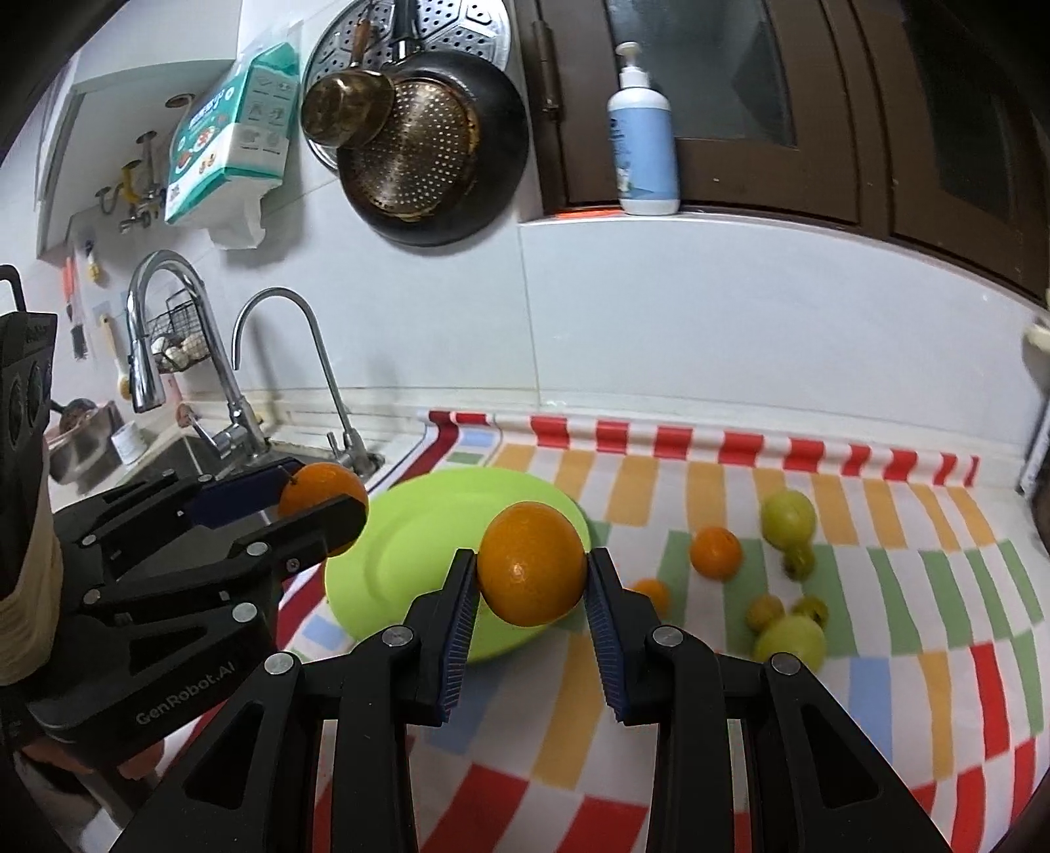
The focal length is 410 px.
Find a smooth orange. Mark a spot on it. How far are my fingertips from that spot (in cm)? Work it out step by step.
Where the fingertips would meet: at (534, 563), depth ≈ 12.9 cm
Smooth orange: at (530, 552), depth ≈ 10.8 cm
Forward = object depth - fingertip depth = 10.8 - 12.9 = -2.1 cm
Right of the fingertips ≈ -0.1 cm
Down from the fingertips ≈ -0.9 cm
Distance = sqrt(forward^2 + right^2 + down^2) = sqrt((-2.1)^2 + (-0.1)^2 + (-0.9)^2) = 2.3 cm
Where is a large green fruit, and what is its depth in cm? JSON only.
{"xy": [789, 516], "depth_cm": 27.3}
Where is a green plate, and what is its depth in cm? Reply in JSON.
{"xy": [435, 514], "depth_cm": 37.5}
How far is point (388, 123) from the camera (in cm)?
28.1
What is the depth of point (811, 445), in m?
0.348
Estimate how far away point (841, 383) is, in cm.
32.6
